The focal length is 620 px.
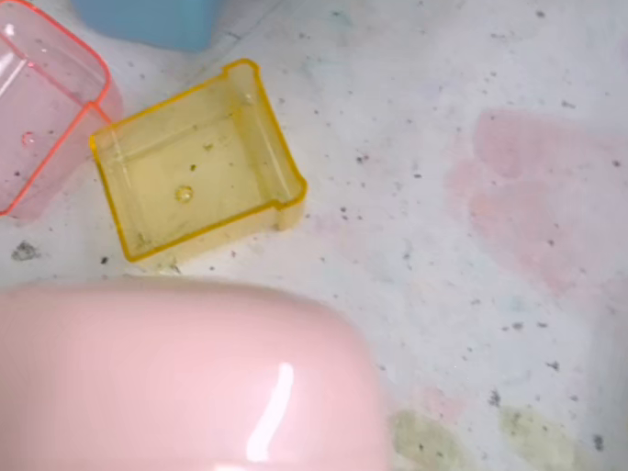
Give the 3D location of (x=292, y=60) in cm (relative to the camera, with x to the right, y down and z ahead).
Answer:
(-1.0, -6.1, 23.4)

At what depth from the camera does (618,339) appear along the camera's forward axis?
0.223 metres

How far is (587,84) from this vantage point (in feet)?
0.785

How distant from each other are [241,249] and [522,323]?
0.090 metres

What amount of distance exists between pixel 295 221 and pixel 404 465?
78mm

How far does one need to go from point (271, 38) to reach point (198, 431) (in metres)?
0.199

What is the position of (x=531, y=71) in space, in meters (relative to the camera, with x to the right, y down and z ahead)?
(0.069, -0.053, 0.239)

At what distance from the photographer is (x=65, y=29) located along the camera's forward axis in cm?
21.5

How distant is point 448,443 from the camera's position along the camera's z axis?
21.2 cm

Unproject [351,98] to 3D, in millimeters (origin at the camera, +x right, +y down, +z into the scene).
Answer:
(10, -46, 232)

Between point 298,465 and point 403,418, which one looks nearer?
point 298,465

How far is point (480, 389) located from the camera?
0.217m

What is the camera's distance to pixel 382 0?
9.47 inches

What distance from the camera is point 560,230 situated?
0.228 metres

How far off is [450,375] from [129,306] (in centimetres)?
17.1

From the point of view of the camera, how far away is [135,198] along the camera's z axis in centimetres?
21.8

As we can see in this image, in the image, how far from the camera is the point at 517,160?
232mm

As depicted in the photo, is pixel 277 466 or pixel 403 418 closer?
pixel 277 466

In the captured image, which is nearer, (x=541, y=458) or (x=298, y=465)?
(x=298, y=465)

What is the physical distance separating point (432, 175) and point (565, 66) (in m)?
0.057

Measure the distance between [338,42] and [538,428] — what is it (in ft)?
0.439
